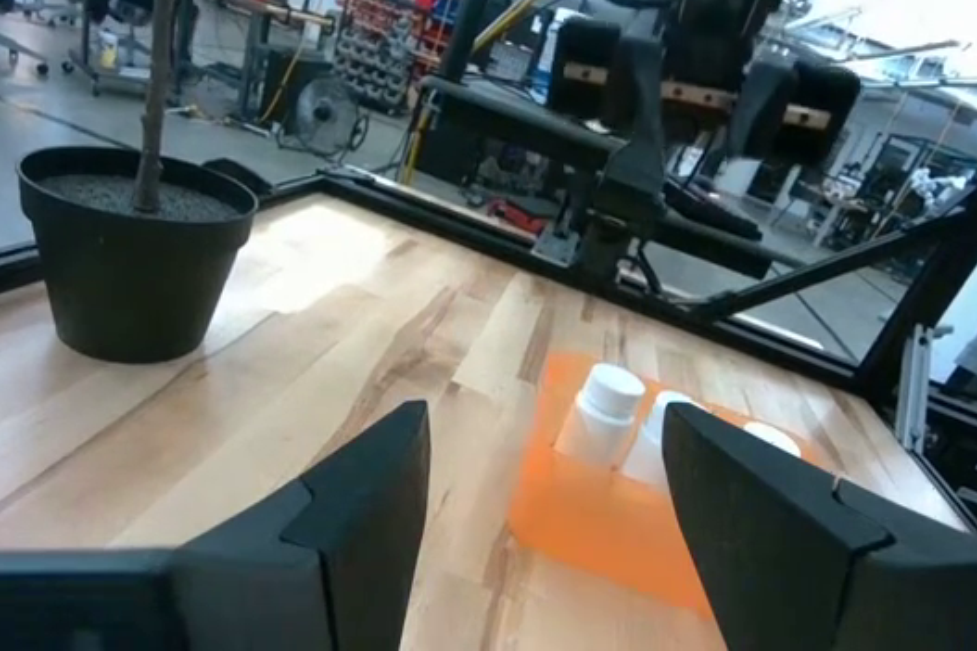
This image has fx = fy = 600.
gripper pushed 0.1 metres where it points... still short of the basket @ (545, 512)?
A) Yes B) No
A
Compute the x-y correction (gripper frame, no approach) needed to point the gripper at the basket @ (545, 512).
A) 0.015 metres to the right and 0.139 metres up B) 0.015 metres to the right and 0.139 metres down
B
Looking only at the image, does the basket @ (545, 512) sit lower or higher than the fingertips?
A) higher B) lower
B
